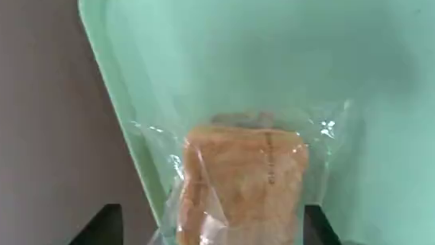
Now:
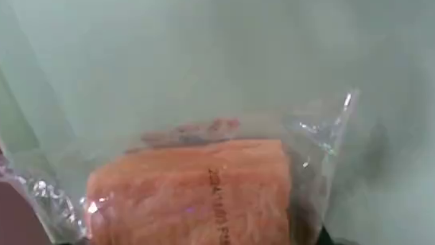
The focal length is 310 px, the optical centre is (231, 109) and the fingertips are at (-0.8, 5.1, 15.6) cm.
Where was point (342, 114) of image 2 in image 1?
[340, 116]
